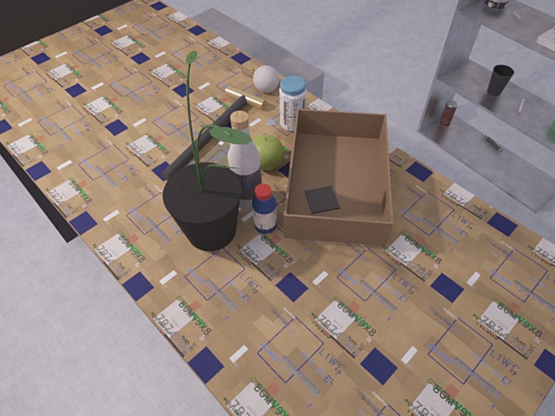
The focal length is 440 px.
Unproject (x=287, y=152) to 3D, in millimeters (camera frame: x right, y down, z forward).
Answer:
(24, -128, 1005)

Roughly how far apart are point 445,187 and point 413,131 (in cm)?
137.1

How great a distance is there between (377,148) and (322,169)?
0.144 m

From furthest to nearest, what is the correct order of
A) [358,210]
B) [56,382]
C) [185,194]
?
[56,382] > [358,210] > [185,194]

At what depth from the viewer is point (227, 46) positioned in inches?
49.86

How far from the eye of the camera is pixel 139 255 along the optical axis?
846 millimetres

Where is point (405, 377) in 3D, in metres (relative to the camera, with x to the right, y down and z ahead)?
(0.206, 0.273, 0.699)

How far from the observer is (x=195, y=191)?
2.552ft

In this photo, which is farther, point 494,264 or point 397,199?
point 397,199

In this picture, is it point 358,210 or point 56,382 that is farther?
point 56,382

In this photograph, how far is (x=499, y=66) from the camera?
5.988 feet

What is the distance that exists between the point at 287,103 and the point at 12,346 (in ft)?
4.477

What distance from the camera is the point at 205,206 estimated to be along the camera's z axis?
756 mm

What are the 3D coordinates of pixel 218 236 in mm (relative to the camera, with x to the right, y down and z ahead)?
(-109, 53, 800)

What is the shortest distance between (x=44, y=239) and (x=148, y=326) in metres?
0.641

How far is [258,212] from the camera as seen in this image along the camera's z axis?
2.680ft

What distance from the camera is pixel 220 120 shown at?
103.8 centimetres

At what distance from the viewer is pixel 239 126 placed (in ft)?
2.416

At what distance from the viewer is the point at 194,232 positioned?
30.42 inches

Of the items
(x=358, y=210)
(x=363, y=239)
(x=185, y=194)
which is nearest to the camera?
(x=185, y=194)

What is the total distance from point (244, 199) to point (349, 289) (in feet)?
0.883

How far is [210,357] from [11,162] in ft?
3.744
